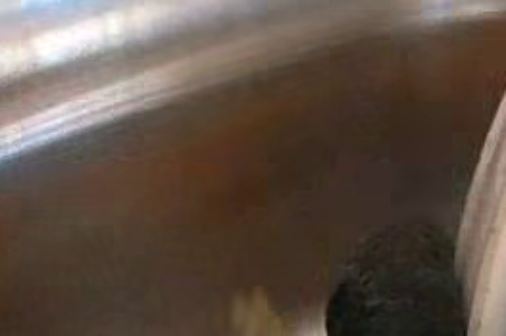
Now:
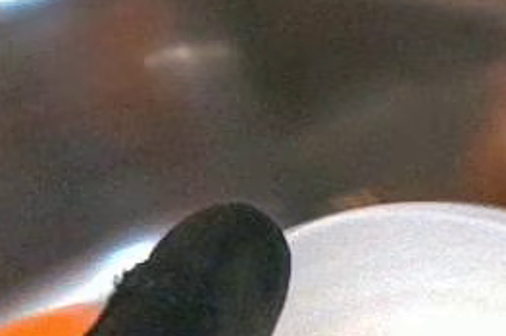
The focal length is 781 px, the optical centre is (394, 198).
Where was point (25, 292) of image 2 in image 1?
hidden
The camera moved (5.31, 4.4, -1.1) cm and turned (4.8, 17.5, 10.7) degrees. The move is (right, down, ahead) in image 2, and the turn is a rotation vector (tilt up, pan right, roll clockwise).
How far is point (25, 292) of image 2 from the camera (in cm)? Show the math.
Same point in image 1: hidden, so can't triangulate
Estimated depth ≈ 35.6 cm
